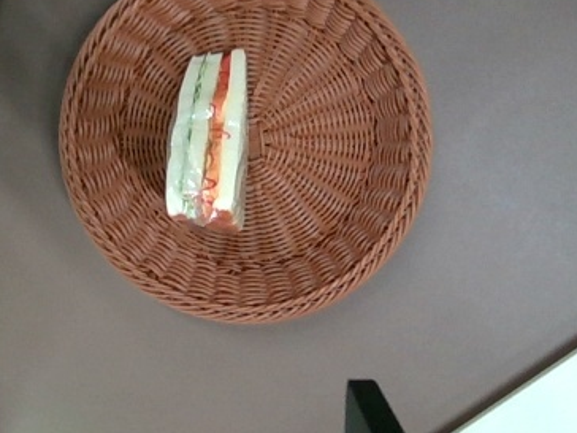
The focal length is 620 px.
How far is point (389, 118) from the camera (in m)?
0.50
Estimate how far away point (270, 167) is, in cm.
52.4
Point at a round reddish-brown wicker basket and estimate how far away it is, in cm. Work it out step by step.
Pixel: (338, 95)
Edges: (61, 137), (430, 137)
Span in the image = 430 - 61 = 369 px
Physical span ≈ 29.2 cm
Distance from the camera = focal length * physical span / span in the image = 620 * 29.2 / 369 = 49.1 cm
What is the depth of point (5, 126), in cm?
55.5
